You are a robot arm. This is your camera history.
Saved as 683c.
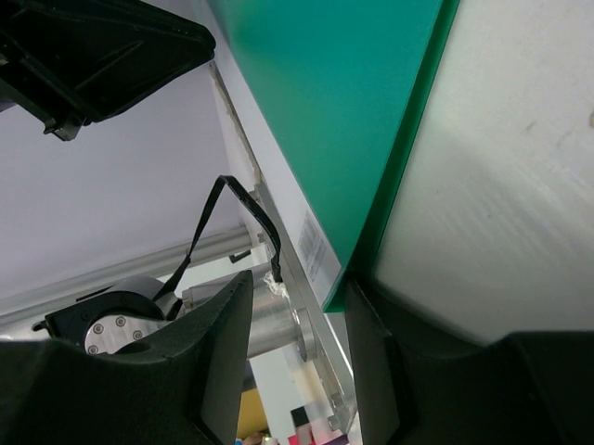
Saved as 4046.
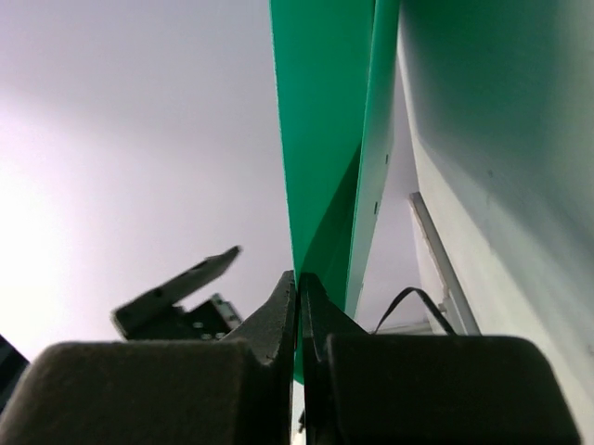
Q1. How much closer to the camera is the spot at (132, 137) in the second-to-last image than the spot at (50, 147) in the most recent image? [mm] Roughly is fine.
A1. 73mm

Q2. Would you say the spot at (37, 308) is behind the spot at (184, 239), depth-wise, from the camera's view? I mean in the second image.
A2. Yes

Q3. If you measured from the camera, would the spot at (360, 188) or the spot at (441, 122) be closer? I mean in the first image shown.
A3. The spot at (441, 122)

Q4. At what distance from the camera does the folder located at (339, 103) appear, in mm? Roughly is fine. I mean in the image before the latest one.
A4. Roughly 106mm

